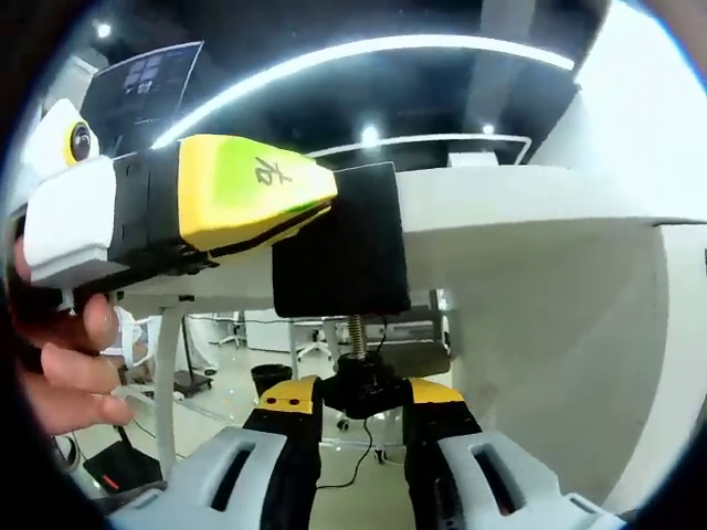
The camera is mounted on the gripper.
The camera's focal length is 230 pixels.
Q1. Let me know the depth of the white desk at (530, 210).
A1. About 7.0 cm

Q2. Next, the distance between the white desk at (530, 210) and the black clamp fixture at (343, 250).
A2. About 7.2 cm

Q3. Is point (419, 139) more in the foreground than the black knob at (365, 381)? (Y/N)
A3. N

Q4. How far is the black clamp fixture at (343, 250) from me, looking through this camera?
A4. About 7.8 cm

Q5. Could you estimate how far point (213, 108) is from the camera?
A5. About 159.9 cm

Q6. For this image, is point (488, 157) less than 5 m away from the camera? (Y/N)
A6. Y

